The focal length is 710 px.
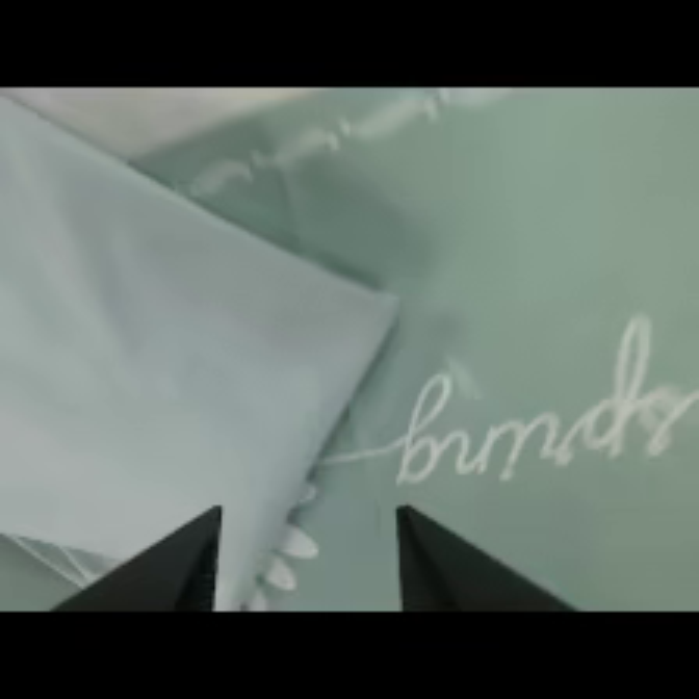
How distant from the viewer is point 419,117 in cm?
24.5

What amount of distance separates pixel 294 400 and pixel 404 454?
48 millimetres

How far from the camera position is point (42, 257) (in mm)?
303

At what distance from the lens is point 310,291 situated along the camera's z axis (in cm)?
27.2

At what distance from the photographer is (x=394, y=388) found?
0.273m

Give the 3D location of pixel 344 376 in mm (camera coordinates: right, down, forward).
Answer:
(16, -5, 277)

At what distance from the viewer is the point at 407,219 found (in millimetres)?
255

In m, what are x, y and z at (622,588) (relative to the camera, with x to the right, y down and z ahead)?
(0.113, 0.071, 0.255)

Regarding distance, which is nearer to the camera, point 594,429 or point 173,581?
point 173,581

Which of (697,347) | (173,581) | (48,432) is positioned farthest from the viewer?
(48,432)

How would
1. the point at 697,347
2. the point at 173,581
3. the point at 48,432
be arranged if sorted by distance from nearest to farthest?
the point at 173,581 < the point at 697,347 < the point at 48,432

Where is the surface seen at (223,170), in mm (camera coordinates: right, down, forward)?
(-31, -85, 278)

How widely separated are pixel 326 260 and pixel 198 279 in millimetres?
55

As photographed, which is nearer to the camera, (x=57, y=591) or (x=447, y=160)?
(x=447, y=160)

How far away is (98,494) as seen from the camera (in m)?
0.333

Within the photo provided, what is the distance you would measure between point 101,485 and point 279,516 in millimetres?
87

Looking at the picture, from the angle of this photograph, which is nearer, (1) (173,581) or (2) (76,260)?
(1) (173,581)

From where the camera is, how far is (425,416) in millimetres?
271

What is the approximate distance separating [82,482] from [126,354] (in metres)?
0.067

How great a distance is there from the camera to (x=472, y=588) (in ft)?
0.463

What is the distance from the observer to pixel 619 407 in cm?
24.3

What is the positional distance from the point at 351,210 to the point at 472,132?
0.163 ft

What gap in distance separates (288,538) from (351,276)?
0.118 meters
